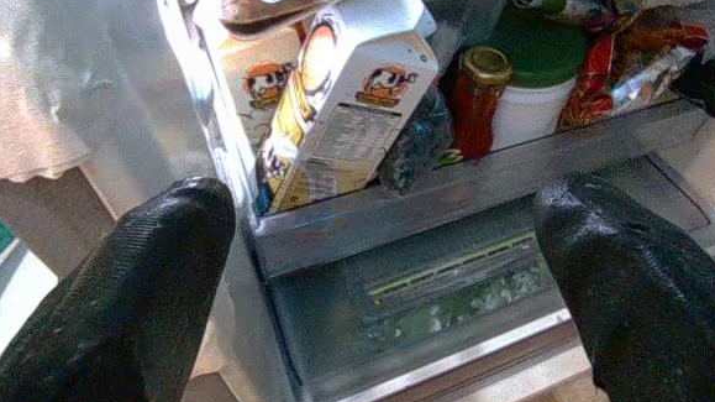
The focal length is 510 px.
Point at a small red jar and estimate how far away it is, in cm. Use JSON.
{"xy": [478, 97], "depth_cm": 39.1}
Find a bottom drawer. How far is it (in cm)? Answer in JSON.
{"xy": [452, 302], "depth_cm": 48.1}
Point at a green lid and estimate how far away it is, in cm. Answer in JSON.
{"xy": [537, 52], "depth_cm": 41.0}
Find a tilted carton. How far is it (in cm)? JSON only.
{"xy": [336, 109], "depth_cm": 33.3}
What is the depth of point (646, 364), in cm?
6.7
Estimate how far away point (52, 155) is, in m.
0.107
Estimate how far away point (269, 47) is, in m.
0.379
